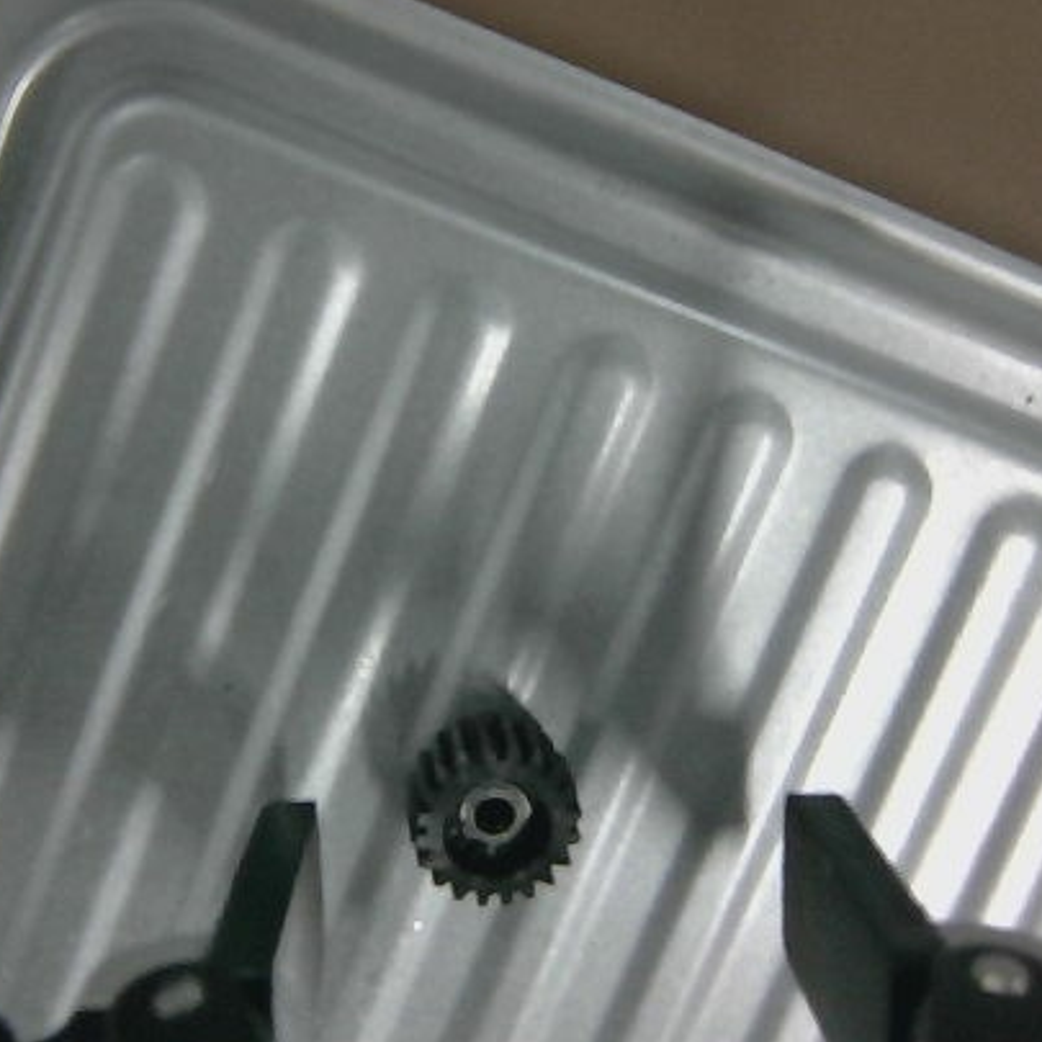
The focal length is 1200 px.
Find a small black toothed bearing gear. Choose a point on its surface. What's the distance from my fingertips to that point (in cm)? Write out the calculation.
Where the fingertips would meet: pixel (548, 858), depth ≈ 16.0 cm
Small black toothed bearing gear: pixel (492, 788), depth ≈ 15.2 cm
Forward = object depth - fingertip depth = 15.2 - 16.0 = -0.8 cm
Right of the fingertips ≈ -0.8 cm
Down from the fingertips ≈ -1.2 cm
Distance = √(forward² + right² + down²) = √((-0.8)² + (-0.8)² + (-1.2)²) = 1.6 cm
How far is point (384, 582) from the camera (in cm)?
15.7
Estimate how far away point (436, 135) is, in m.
0.149
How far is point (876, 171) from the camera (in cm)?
15.5
